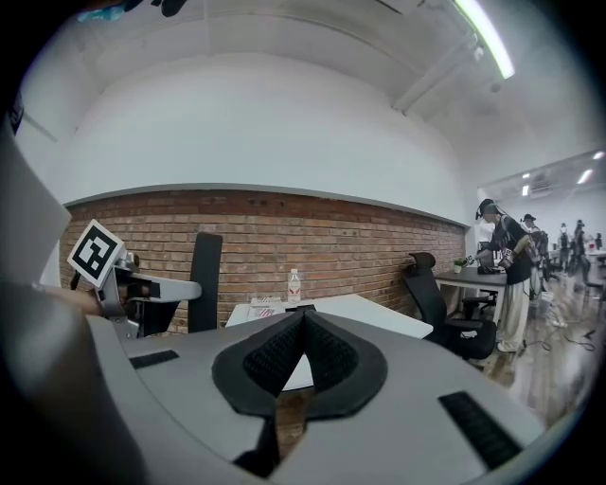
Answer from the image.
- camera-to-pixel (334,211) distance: 100.6 centimeters
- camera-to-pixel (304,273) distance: 91.4 centimeters
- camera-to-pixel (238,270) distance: 80.6 centimeters
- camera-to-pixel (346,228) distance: 102.2 centimeters
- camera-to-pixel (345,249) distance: 100.6 centimeters
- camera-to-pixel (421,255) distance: 102.7 centimeters
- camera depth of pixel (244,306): 75.3 centimeters
